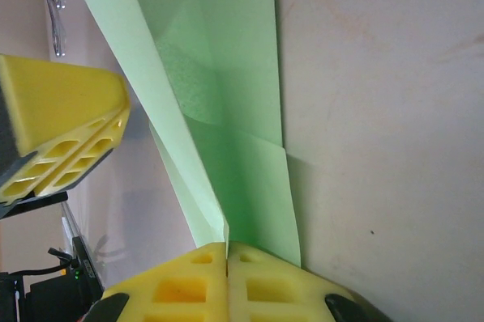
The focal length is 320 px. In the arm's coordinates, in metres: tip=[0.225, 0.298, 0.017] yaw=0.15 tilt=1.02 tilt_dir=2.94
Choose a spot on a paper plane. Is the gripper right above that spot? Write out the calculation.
Paper plane: at (233, 73)
Where the gripper would land: (251, 251)
Error right in the image ≈ -0.003 m
Error up in the image ≈ 0.054 m
Image right, in the arm's axes = (cos(yaw), sin(yaw)) = (cos(0.15), sin(0.15)) = (0.989, 0.149)
Image up, in the arm's axes = (-sin(yaw), cos(yaw)) = (-0.149, 0.989)
Move = error right · image right + error up · image up = -0.003 · (0.989, 0.149) + 0.054 · (-0.149, 0.989) = (-0.011, 0.053) m
Target = tip + move = (0.225, 0.298) + (-0.011, 0.053) = (0.214, 0.351) m
Length of the move = √((-0.011)² + 0.053²) = 0.054 m
Lined up (within 0.02 m)? 0.054 ≥ 0.02, so no
